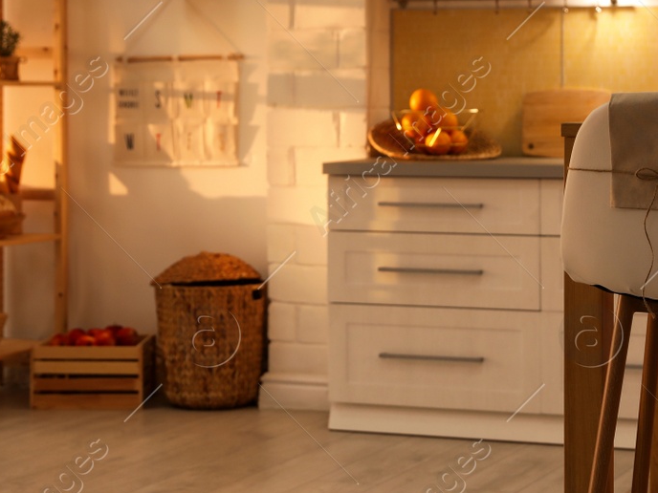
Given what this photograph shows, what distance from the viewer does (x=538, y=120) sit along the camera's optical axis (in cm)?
471

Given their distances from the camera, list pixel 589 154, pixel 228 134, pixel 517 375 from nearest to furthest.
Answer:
1. pixel 589 154
2. pixel 517 375
3. pixel 228 134

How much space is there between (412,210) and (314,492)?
1.03 m

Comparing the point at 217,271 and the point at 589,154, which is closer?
the point at 589,154

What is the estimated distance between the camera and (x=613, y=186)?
2171 mm

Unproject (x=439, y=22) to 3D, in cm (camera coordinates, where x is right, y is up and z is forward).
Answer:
(39, 79, 492)

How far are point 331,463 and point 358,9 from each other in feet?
5.10

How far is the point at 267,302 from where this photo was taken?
198 inches

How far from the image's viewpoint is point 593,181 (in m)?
2.20

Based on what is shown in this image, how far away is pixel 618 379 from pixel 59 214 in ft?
11.3

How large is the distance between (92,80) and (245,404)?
1.37 meters

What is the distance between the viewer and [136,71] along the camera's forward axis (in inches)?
208

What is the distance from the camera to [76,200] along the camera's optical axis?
17.8 feet

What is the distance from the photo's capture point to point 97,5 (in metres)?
5.33

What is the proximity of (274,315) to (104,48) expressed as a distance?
124 cm

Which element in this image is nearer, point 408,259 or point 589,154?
point 589,154

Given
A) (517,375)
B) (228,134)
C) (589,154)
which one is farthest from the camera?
(228,134)

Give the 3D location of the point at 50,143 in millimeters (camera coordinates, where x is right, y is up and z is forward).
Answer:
(-1056, 392, 5413)

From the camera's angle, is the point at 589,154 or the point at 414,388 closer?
the point at 589,154

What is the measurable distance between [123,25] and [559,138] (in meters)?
1.74

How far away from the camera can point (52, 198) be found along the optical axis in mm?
5399

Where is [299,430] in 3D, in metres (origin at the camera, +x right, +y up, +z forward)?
(-0.09, -0.59, 4.60)

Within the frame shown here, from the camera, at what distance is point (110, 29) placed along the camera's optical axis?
17.4 feet
